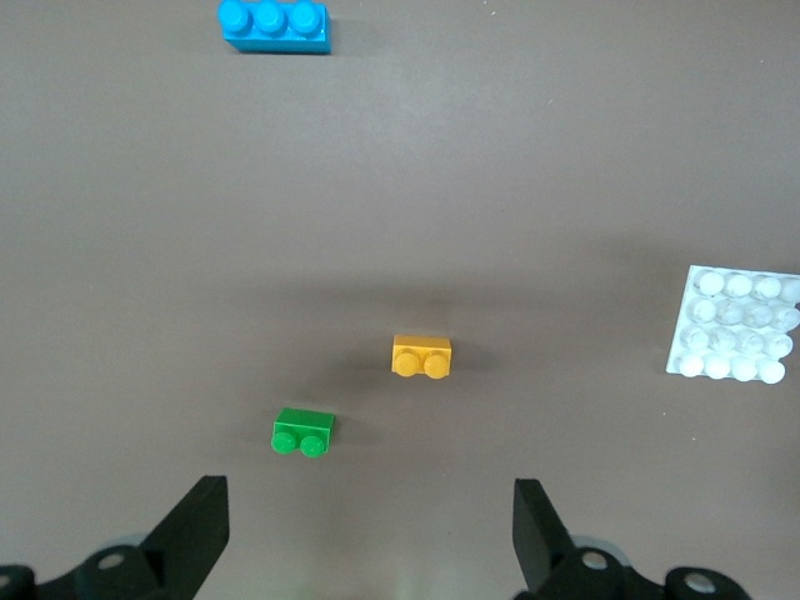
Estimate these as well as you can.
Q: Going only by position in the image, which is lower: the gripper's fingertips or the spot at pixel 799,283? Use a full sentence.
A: In the image, the gripper's fingertips appear lower than the spot at pixel 799,283.
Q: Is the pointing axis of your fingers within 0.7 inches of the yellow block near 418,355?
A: no
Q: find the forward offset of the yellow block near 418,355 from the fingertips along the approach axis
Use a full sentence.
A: The gripper's remaining advance to be level with the yellow block near 418,355 is 34.9 centimetres.
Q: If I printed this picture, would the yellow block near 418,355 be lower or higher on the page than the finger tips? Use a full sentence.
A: In the picture, the yellow block near 418,355 appears higher than the finger tips.
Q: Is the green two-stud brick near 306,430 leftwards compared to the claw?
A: yes
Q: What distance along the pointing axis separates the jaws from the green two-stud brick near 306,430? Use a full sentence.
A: The green two-stud brick near 306,430 lies ahead of the gripper tips, along the gripper axis, by 36.4 centimetres.
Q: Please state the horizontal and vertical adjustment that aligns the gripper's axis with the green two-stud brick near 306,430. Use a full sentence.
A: To line the gripper up with the green two-stud brick near 306,430 in its own frame, it should move 9.8 centimetres to the left and 10.9 centimetres down.
